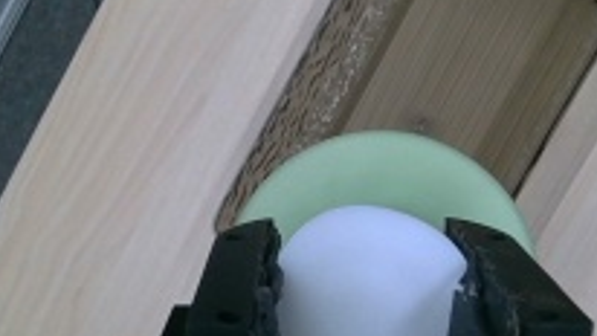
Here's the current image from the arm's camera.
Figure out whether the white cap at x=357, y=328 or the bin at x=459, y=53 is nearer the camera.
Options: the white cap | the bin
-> the white cap
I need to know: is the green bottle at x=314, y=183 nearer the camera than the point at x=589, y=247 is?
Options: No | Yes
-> Yes
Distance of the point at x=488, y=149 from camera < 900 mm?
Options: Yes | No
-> Yes
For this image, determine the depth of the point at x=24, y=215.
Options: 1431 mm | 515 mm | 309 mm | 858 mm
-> 515 mm
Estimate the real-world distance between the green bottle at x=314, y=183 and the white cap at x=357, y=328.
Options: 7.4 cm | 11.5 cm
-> 7.4 cm
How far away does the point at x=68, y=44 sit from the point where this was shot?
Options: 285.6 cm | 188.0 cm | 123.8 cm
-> 123.8 cm
